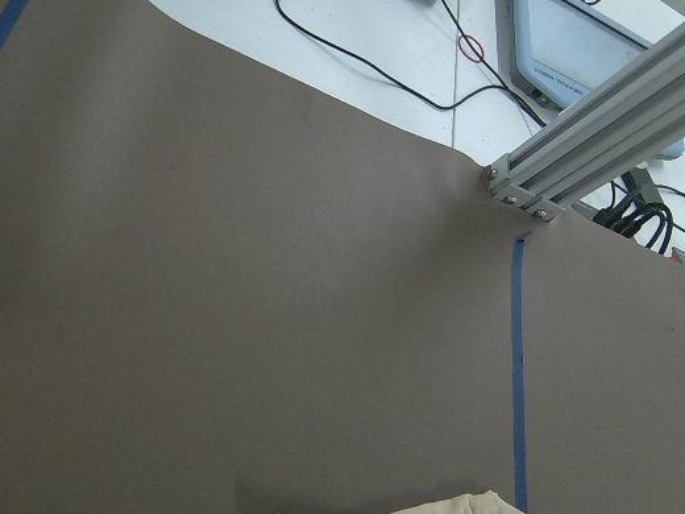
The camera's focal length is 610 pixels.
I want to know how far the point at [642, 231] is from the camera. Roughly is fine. about 29 in
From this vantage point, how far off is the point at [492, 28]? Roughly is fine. about 32 in
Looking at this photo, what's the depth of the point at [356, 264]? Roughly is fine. about 17 in
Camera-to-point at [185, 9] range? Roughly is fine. about 23 in
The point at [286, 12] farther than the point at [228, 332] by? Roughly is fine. about 11 in
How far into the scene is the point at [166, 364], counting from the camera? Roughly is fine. about 13 in
